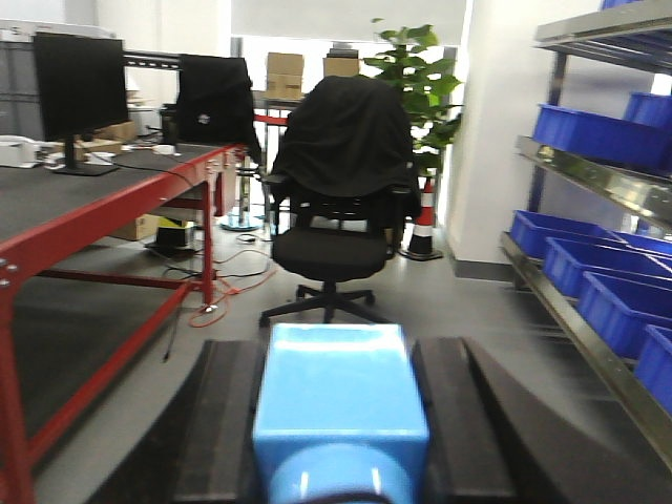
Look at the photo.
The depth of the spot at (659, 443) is 4.1 feet.
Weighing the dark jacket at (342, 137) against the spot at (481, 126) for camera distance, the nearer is the dark jacket at (342, 137).
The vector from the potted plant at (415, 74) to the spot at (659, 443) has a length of 7.9 feet.
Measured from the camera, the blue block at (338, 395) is 0.3 feet away.
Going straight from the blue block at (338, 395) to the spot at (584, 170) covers 6.5 feet.
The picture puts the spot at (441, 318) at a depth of 8.2 feet.
